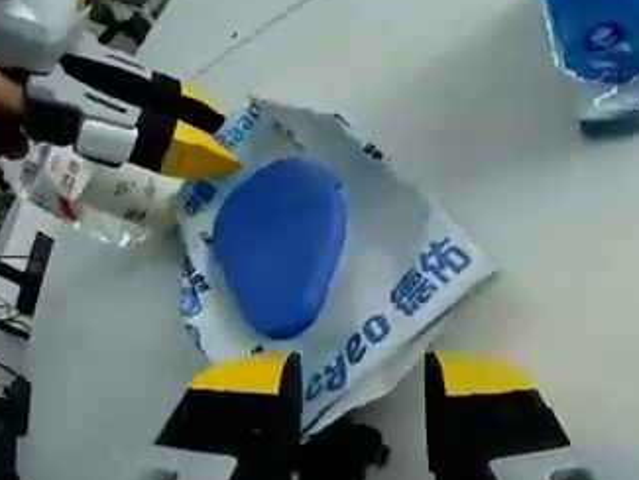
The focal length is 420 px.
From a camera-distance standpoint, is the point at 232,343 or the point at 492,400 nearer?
the point at 492,400

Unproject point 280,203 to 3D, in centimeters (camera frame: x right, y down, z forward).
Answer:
(-2.0, -1.9, 21.4)

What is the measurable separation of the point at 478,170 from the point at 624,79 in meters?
0.07

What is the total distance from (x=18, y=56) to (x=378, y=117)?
19.8 cm

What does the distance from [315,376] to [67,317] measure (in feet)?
1.45

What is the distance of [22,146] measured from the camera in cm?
19.4

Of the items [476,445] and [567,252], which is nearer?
[476,445]

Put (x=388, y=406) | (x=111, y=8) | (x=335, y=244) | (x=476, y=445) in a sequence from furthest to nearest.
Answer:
(x=111, y=8)
(x=335, y=244)
(x=388, y=406)
(x=476, y=445)

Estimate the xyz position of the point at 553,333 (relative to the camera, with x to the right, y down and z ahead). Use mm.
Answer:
(78, 35, 123)

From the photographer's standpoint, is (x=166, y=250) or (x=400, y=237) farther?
(x=166, y=250)

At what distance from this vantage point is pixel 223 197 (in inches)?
10.25

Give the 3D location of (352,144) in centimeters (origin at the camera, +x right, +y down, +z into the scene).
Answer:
(1.6, -4.6, 19.7)

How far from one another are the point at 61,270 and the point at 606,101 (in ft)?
2.20

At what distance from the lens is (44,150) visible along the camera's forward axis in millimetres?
282

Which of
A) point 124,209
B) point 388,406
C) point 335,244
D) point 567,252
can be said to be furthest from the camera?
point 124,209

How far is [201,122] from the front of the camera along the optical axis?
27.3cm

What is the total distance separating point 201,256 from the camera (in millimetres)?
245

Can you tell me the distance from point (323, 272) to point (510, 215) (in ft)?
0.26

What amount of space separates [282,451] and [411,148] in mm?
154

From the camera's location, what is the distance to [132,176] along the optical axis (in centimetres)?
27.5

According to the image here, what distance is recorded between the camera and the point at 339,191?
7.65 inches

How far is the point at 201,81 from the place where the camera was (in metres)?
0.44

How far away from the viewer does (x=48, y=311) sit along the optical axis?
0.54m
